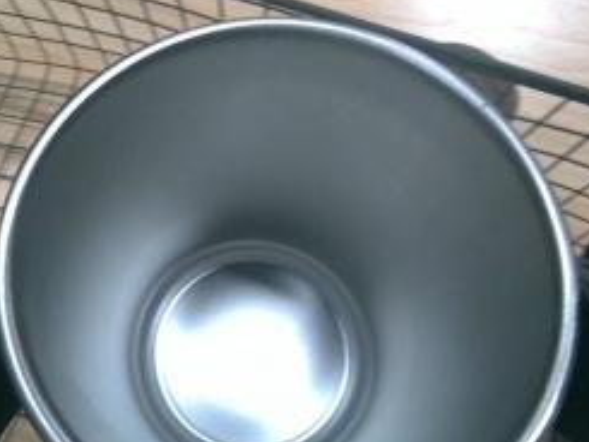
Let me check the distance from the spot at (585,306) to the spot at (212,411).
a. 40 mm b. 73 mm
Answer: b.
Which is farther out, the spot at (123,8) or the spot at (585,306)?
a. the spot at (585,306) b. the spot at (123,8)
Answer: b.
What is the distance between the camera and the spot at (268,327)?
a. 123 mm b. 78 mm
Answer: a.
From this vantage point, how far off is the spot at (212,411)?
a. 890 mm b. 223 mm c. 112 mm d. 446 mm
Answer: c.
